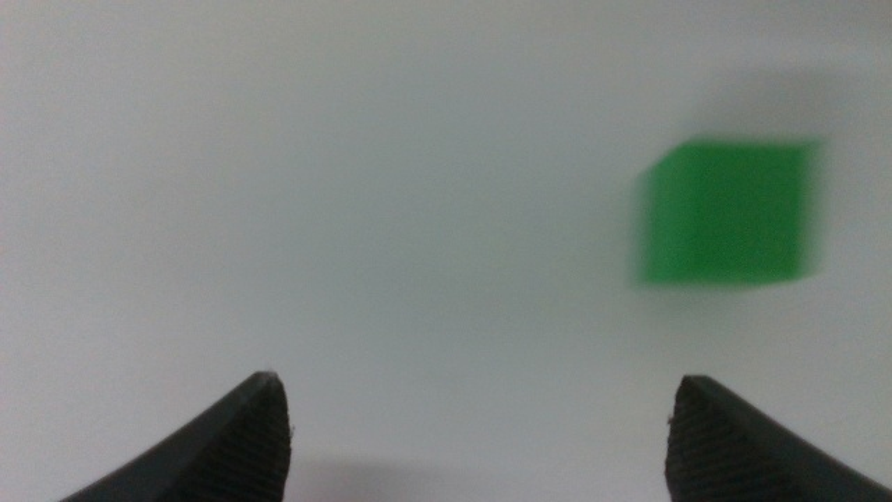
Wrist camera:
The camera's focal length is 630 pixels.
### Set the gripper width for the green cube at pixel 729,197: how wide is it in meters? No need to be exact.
about 0.07 m

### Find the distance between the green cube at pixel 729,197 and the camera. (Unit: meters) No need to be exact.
about 0.22 m

